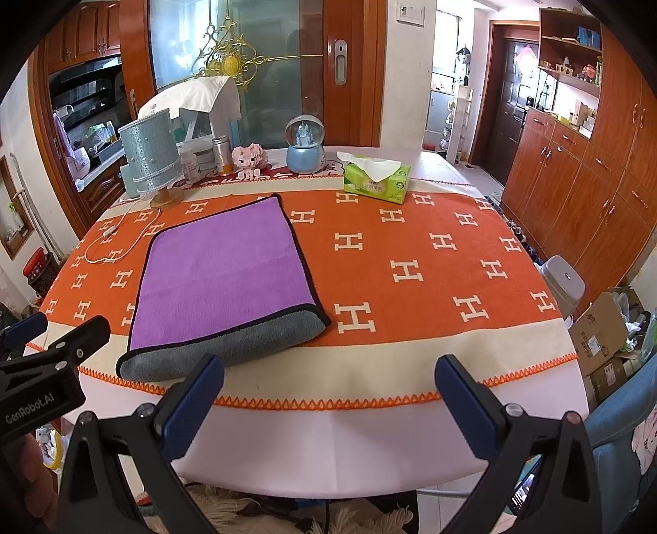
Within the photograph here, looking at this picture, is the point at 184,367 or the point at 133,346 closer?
the point at 184,367

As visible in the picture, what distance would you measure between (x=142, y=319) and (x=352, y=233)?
38.0 centimetres

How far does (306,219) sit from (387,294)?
0.218m

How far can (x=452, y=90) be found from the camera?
2.186 m

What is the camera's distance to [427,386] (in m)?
0.255

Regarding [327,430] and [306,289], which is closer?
[327,430]

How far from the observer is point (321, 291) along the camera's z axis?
1.142 ft

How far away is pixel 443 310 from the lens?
32.4cm

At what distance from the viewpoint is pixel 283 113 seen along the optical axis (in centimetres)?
72.1

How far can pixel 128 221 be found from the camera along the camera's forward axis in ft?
1.635

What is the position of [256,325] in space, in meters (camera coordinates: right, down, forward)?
(-0.088, 0.052, 0.291)

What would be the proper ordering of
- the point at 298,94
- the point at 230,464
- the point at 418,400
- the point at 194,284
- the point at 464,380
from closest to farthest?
the point at 464,380 → the point at 230,464 → the point at 418,400 → the point at 194,284 → the point at 298,94

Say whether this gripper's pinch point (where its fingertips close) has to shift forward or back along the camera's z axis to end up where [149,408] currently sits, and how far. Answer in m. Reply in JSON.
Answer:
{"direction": "back", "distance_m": 0.065}

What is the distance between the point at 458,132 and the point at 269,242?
3091mm

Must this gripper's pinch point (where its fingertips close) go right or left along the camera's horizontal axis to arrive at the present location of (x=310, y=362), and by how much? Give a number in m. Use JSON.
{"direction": "left", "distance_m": 0.024}

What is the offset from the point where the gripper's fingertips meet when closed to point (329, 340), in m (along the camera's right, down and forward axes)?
(-0.002, 0.034, 0.169)

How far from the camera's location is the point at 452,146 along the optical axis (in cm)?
250.1

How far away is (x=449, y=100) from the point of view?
88.18 inches

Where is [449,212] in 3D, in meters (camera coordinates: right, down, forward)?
(0.260, -0.153, 0.490)

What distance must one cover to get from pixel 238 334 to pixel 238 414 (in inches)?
3.74

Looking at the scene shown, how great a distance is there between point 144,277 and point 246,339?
25.9 centimetres

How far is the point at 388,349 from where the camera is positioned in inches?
11.37

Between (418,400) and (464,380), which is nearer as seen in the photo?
(464,380)

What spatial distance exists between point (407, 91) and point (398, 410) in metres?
0.861

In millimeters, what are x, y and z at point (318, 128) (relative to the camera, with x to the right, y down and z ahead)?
(-29, -377, 533)

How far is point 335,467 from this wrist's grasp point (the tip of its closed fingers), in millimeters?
164

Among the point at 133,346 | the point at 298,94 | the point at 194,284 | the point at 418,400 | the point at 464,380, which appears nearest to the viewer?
the point at 464,380
